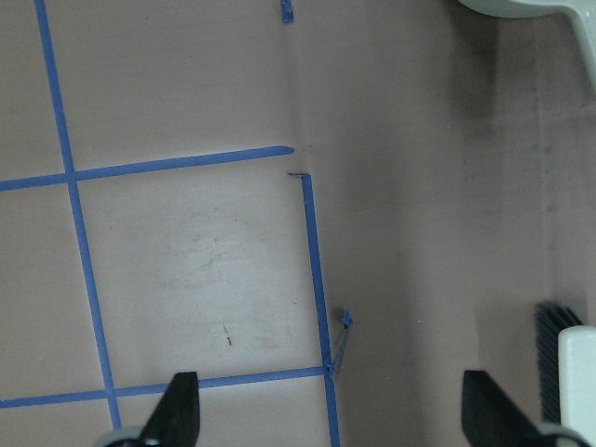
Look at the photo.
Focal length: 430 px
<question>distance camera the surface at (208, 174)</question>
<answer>The surface at (208, 174) sits about 44.1 cm away.</answer>
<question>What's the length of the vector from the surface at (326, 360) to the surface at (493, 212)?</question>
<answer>23.3 cm</answer>
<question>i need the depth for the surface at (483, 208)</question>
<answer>Maybe 44.2 cm.</answer>
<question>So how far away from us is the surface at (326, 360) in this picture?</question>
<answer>Depth: 46.4 cm.</answer>
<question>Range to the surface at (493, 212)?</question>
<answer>Around 44.2 cm.</answer>
